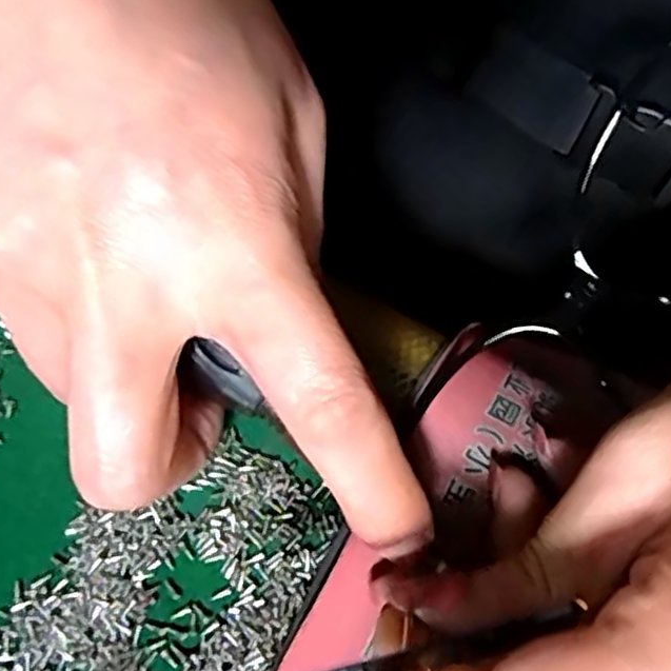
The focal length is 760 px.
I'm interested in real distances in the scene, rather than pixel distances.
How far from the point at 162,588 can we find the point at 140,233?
0.09 metres

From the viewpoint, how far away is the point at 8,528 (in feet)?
0.65

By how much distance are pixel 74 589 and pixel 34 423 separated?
4.5 cm

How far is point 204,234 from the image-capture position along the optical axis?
144mm

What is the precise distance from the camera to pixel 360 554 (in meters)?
0.19

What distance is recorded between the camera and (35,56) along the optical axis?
14.4 cm

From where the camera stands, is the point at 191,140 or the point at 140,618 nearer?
the point at 191,140

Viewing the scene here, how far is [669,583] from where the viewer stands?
11.8 cm

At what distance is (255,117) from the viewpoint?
0.15 meters

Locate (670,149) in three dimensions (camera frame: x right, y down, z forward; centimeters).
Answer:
(12.6, -6.9, 28.3)

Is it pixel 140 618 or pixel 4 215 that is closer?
pixel 4 215

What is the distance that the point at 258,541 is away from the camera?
0.19 metres

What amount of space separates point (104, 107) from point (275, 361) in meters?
0.05

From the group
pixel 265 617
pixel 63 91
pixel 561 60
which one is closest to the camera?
pixel 63 91

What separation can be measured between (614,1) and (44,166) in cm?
20.5

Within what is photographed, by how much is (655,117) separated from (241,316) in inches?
8.11

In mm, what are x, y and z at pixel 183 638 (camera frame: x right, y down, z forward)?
(-37, 75, 185)

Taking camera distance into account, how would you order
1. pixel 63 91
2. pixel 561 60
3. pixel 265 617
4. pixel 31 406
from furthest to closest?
pixel 561 60, pixel 31 406, pixel 265 617, pixel 63 91

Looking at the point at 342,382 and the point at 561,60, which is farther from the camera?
the point at 561,60

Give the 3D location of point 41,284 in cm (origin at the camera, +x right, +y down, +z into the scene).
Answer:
(-5.4, -0.9, 14.8)

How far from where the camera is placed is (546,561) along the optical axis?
0.495 ft

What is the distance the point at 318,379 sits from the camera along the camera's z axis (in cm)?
14.4

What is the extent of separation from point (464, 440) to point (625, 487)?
5.3 cm
